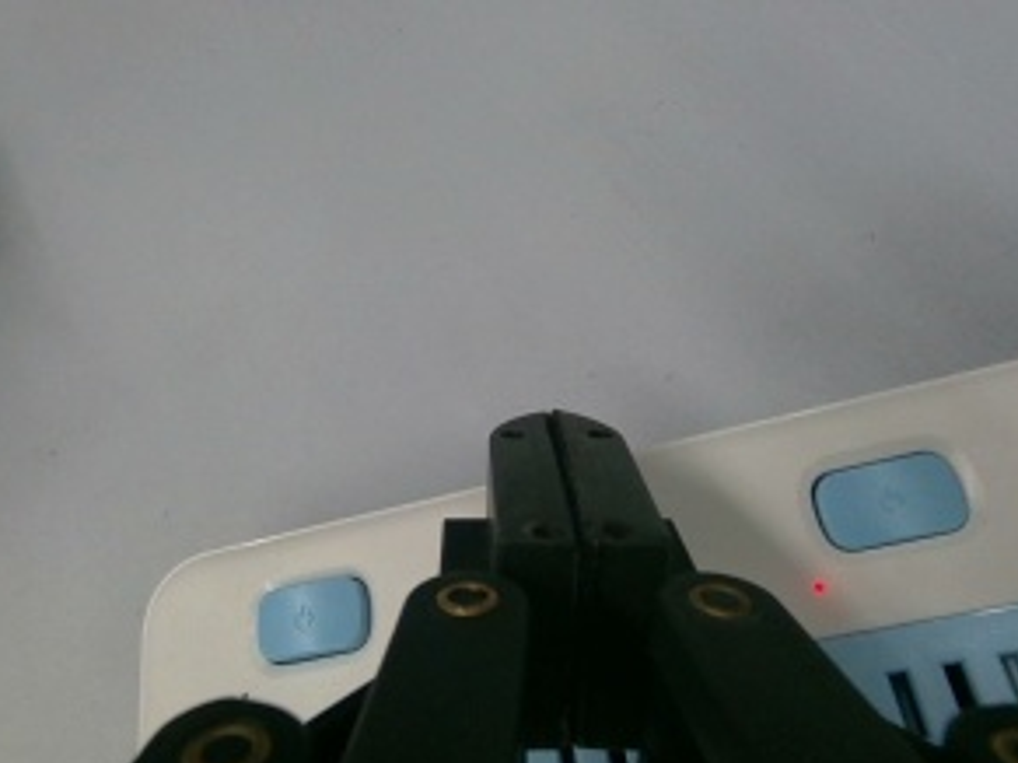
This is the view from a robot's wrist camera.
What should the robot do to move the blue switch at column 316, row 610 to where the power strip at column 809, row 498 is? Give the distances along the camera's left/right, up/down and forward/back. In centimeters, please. 6.9 right, 1.9 up, 1.4 back
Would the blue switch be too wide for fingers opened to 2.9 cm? No.
